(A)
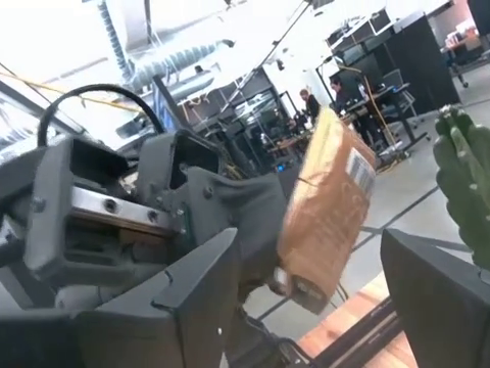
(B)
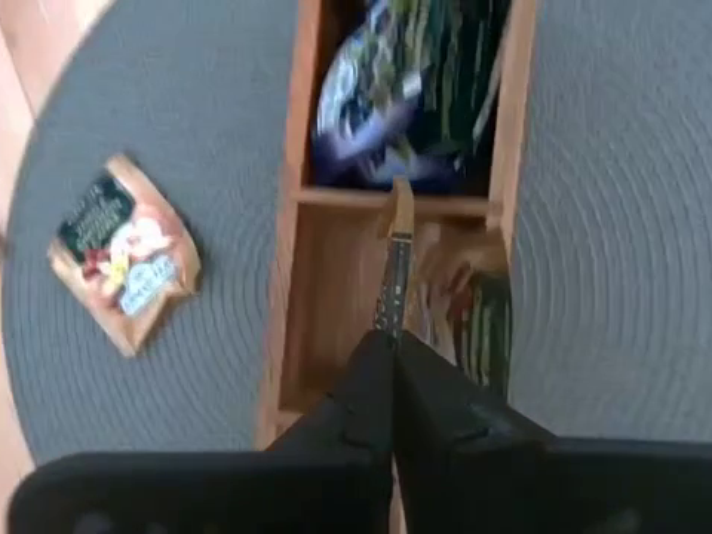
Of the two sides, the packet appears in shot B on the left.
